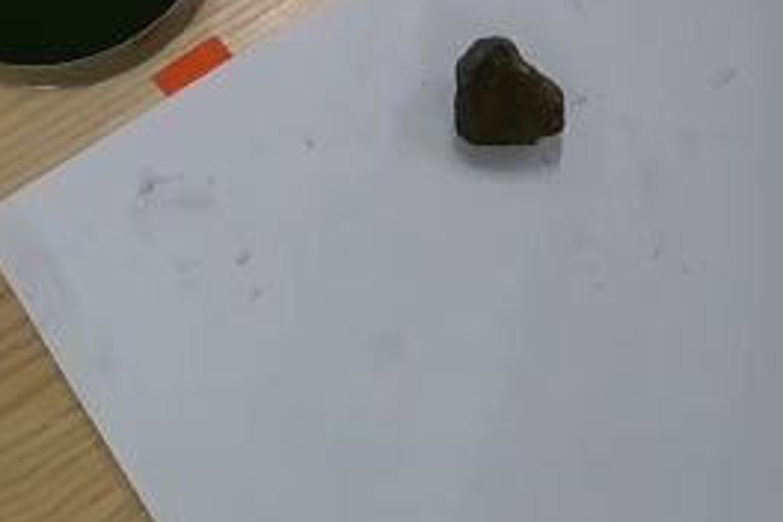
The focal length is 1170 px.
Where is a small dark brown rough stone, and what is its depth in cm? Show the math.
Position in the image: (505, 93)
Endpoints: (455, 91), (562, 91)
Apparent span = 562 - 455 = 107 px
True span ≈ 2.5 cm
Depth = focal length * true span / apparent span = 1170 * 2.5 / 107 = 27.3 cm
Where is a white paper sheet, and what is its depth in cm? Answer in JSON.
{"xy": [624, 505], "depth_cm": 26.7}
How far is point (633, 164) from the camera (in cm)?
28.7
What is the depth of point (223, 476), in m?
0.271
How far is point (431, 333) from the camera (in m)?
0.278
